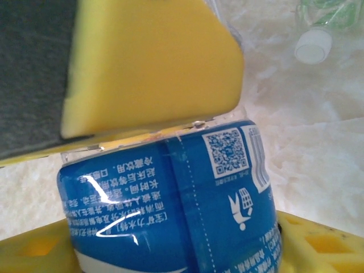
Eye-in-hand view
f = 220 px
- If we only count the gripper's forward direction, how far is the green bottle at (323,17) from the fingertips? Use a full sentence.
- The green bottle at (323,17) lies ahead of the gripper tips, along the gripper axis, by 240 millimetres.
- Which way and how far, horizontally and vertically, to line the fingers up with the green bottle at (323,17)? Use a full sentence.
- Lining up the fingers on the green bottle at (323,17) means moving them 174 millimetres right and 89 millimetres up.
